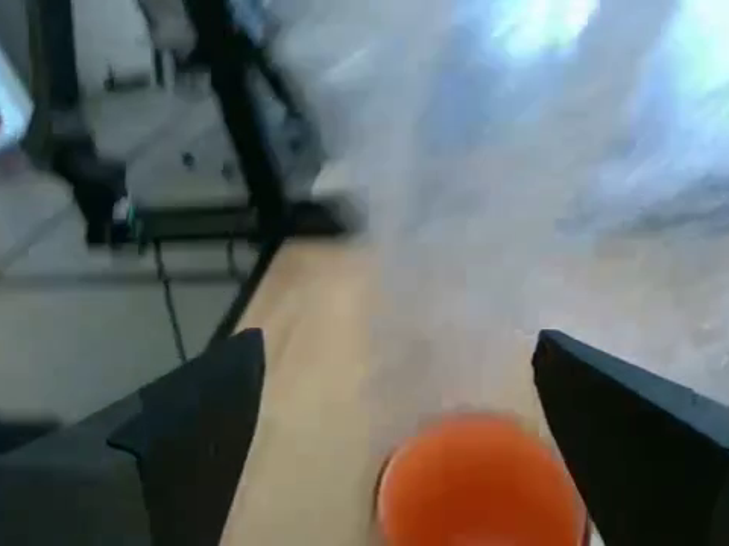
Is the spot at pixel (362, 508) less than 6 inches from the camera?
no
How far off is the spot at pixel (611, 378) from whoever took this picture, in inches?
3.2
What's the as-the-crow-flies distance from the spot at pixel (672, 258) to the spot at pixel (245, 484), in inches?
13.0
